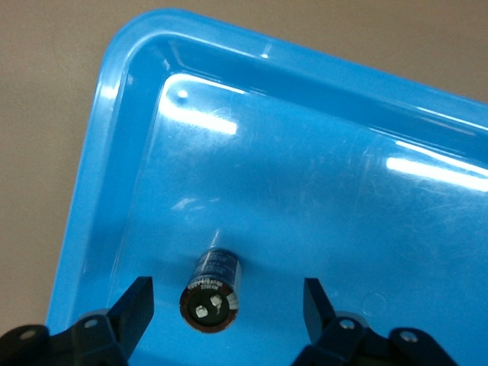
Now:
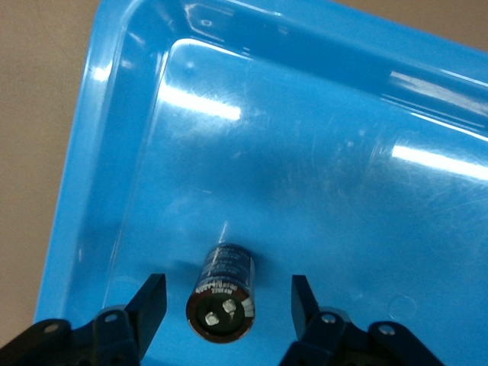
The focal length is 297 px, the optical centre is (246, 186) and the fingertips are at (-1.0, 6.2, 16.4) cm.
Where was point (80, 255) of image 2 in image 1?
[88, 258]
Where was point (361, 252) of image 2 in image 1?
[335, 254]
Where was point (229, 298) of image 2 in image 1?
[216, 293]
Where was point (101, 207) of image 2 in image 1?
[106, 219]
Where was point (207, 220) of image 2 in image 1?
[200, 226]
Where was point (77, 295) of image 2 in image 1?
[86, 290]
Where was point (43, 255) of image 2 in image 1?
[55, 259]
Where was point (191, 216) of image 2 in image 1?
[186, 222]
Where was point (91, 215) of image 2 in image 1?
[98, 226]
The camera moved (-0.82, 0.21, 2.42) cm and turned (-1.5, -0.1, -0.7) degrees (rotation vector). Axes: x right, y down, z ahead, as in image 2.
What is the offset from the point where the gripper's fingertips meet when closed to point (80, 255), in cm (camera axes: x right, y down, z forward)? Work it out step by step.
In image 1: (88, 258)
Lens distortion: small
Without the rotation = (88, 258) rotated by (1.5, 0.1, 0.7) degrees = (89, 248)
Shift in x = 89 − 80 = 9 px, too small to triangulate
Depth by eye ≈ 14.7 cm
Right of the camera = (x − centre x) × depth / focal length = (80 − 246) × 14.7 / 297 = -8.2 cm
Down from the camera = (y − centre y) × depth / focal length = (255 − 186) × 14.7 / 297 = 3.4 cm
Offset = (right, down, depth) − fingertips = (-8.2, 3.4, 14.7) − (-1.0, 6.2, 16.4) = (-7.2, -2.8, -1.7) cm
Between the fingers? no
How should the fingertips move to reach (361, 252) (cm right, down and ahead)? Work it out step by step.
In image 1: (335, 254)
Lens distortion: small
Without the rotation = (335, 254) rotated by (1.5, 0.1, 0.7) degrees = (334, 247)
Shift in x = 334 − 361 = -27 px
Pixels from centre = 334 − 246 = 88 px
Depth = (focal length × move right − pixels from centre × move ahead) / shift = (297 × (-0.82) − 88 × 2.42) / (-27) = (-243.54 − 212.96) / (-27) = -456.5 / (-27) = 16.9 cm
Right of the camera = (x − centre x) × depth / focal length = (361 − 246) × 16.9 / 297 = 6.5 cm
Down from the camera = (y − centre y) × depth / focal length = (252 − 186) × 16.9 / 297 = 3.8 cm
Offset = (right, down, depth) − fingertips = (6.5, 3.8, 16.9) − (-1.0, 6.2, 16.4) = (7.5, -2.4, 0.5) cm
Between the fingers? no
